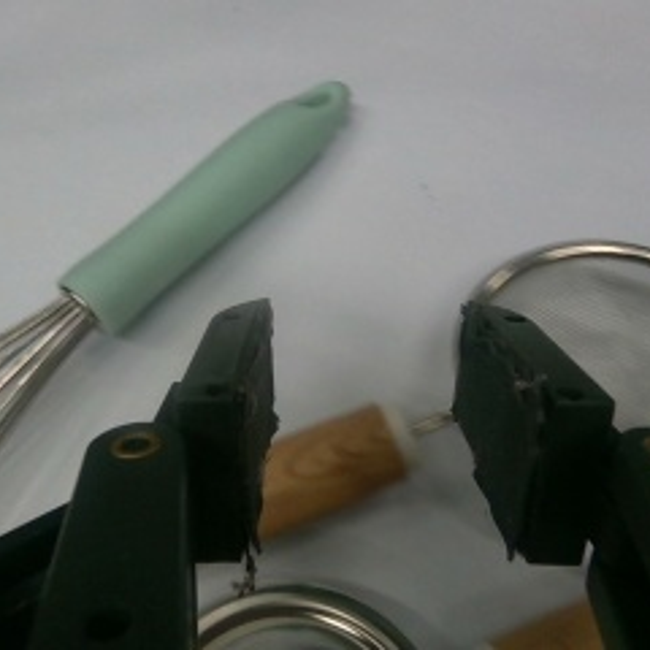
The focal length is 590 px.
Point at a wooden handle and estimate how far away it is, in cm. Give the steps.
Location: (339, 459)
Edges: (310, 428), (343, 505)
Span in pixels = √((343 − 310)² + (505 − 428)²) = 84 px
True span ≈ 1.9 cm
Depth = focal length × true span ÷ span in pixels = 590 × 1.9 ÷ 84 = 13.3 cm
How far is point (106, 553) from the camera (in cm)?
5.4
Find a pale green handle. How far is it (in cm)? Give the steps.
Location: (247, 171)
Edges: (190, 172), (237, 225)
Span in pixels = √((237 − 190)² + (225 − 172)²) = 71 px
True span ≈ 2.3 cm
Depth = focal length × true span ÷ span in pixels = 590 × 2.3 ÷ 71 = 19.1 cm
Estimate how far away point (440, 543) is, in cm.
14.8
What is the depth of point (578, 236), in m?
0.191
